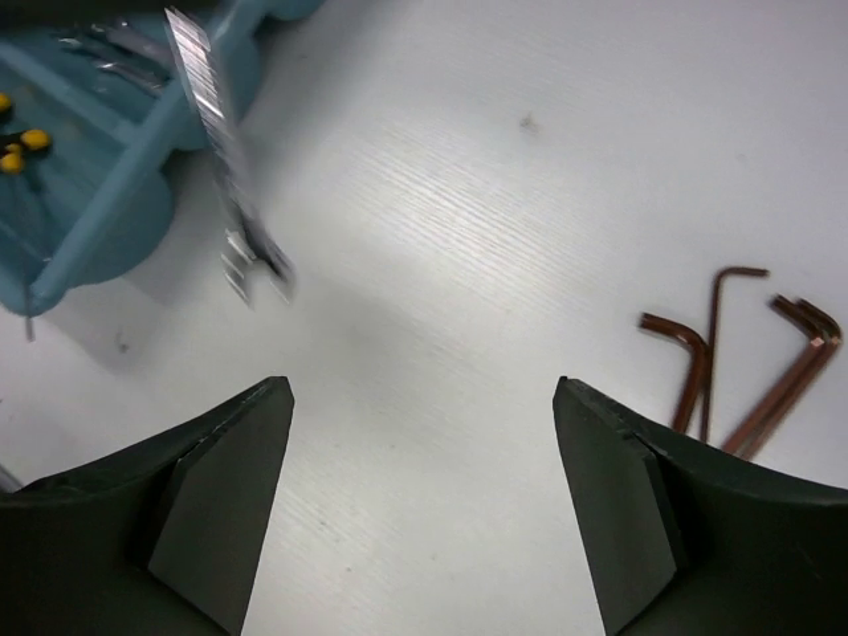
In this image, the depth of the hex key at (667, 327) is roughly 32.7 cm.
The TCP must translate sideways to align with the hex key at (667, 327), by 15.5 cm to the right.
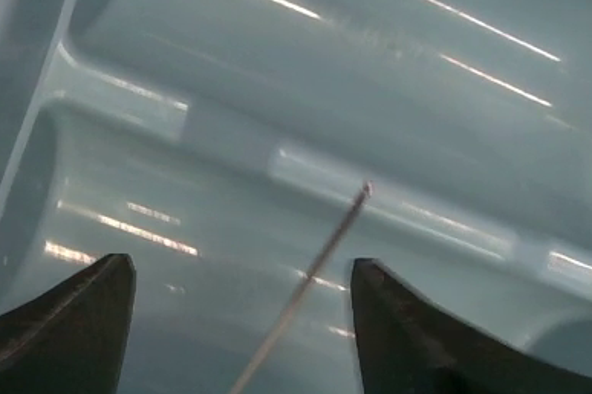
In this image, the depth of the thin metal rod is roughly 19.7 cm.
The TCP must translate sideways to align with the thin metal rod, by 3.9 cm to the right.
